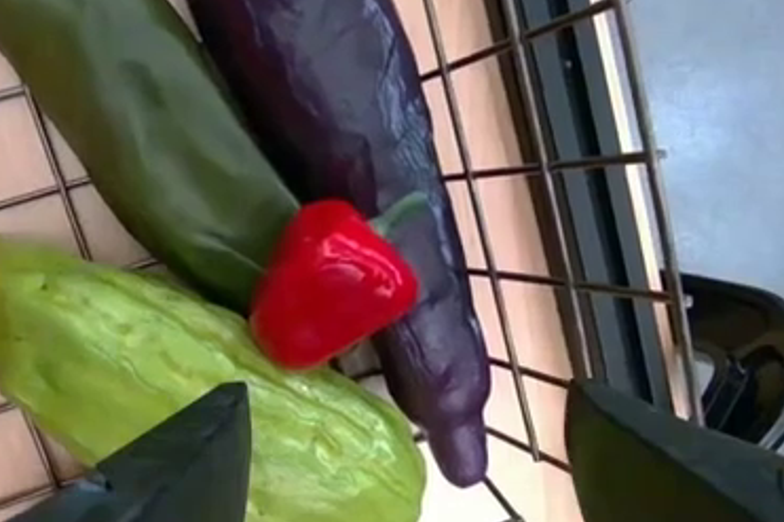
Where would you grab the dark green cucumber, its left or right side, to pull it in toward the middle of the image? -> right
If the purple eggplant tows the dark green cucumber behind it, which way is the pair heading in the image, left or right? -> right
